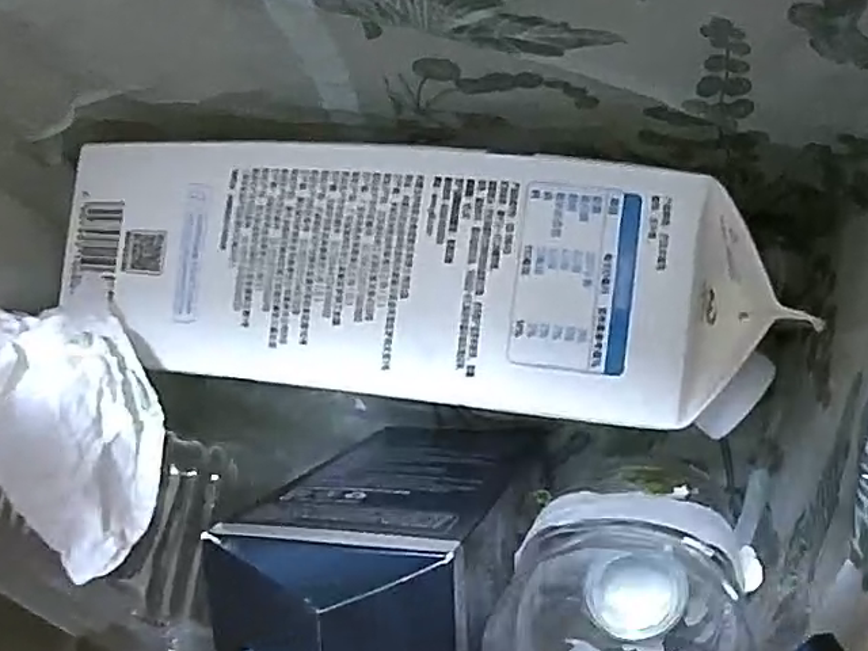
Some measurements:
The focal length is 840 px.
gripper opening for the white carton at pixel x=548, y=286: 6.9 cm
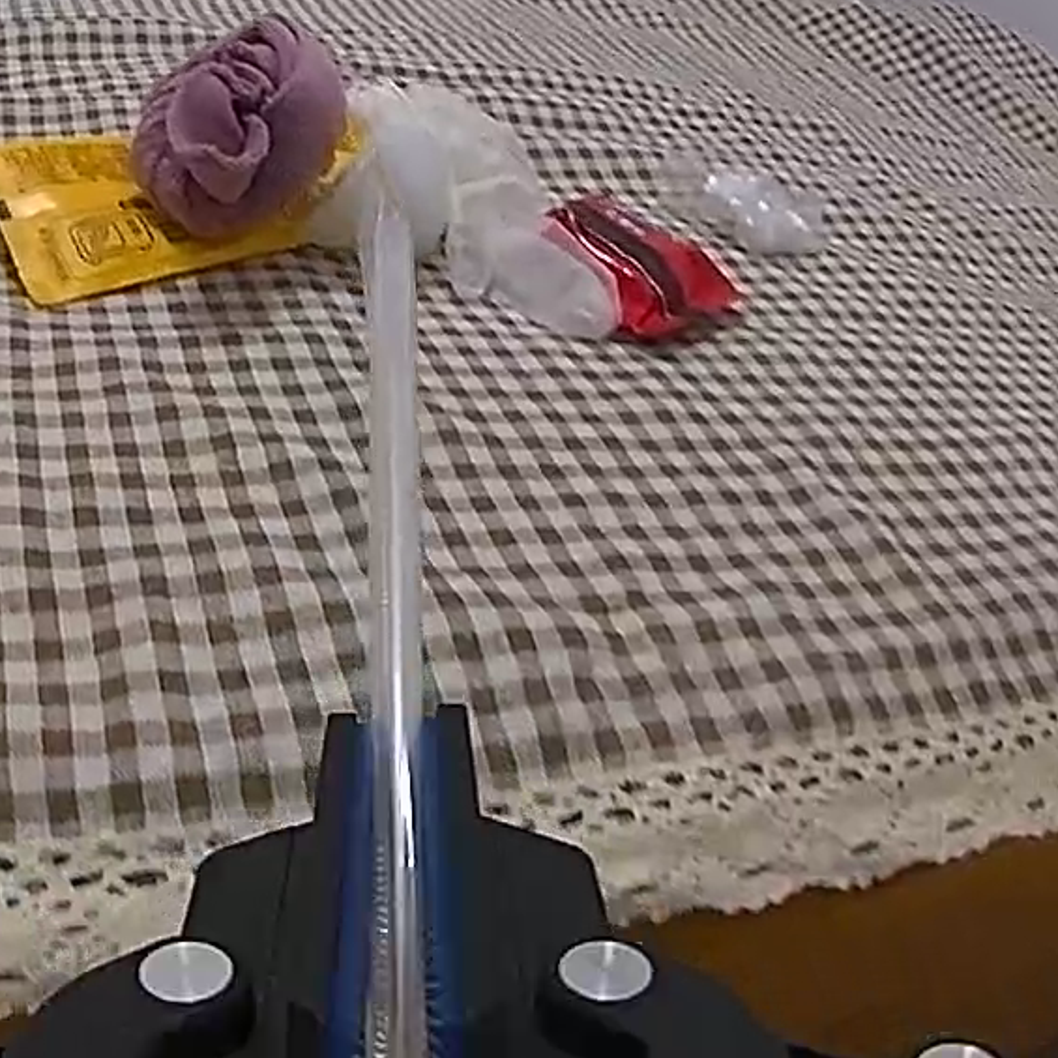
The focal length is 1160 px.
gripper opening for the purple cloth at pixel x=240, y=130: 7.6 cm
